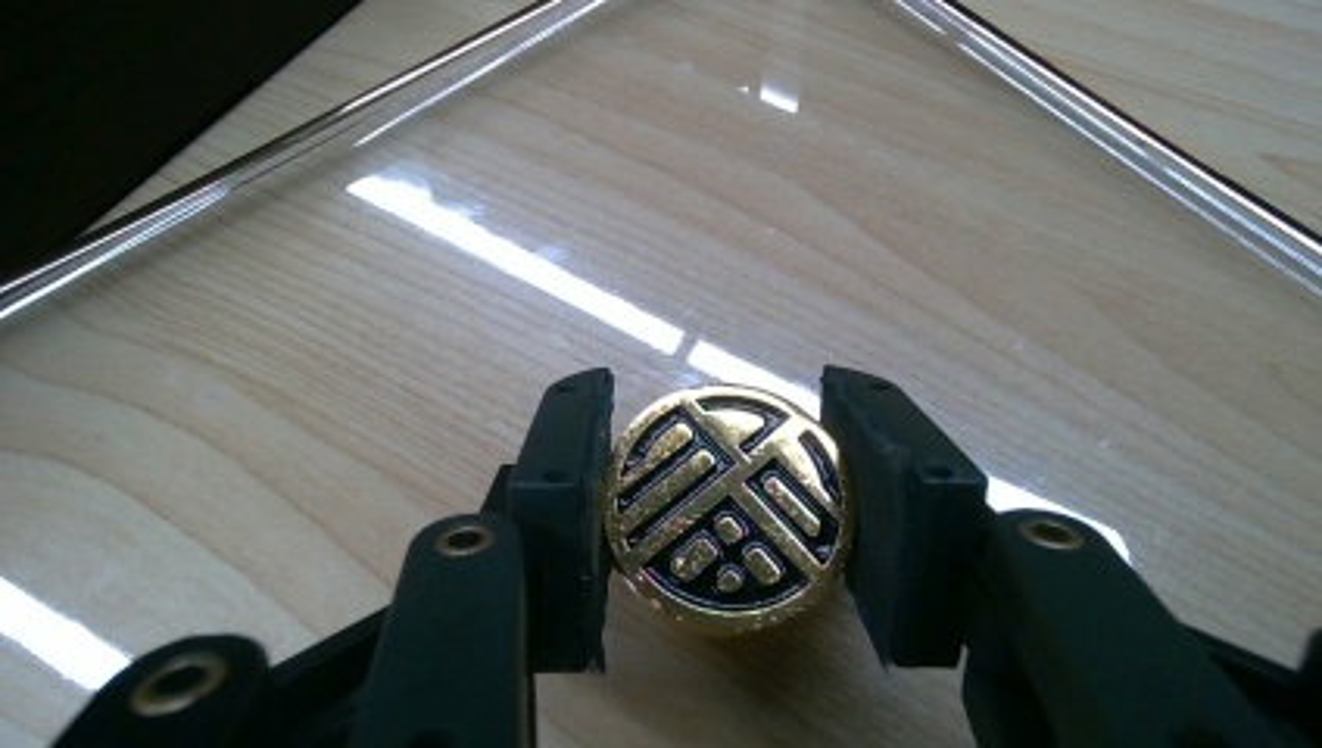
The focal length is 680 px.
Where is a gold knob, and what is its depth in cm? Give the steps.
Pixel: (728, 490)
Endpoints: (729, 388), (729, 631)
Apparent size = 631 - 388 = 243 px
Actual size ≈ 2.8 cm
Depth = focal length * actual size / apparent size = 680 * 2.8 / 243 = 7.8 cm
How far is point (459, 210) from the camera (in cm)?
14.8
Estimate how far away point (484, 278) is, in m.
0.140
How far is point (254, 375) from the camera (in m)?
0.131
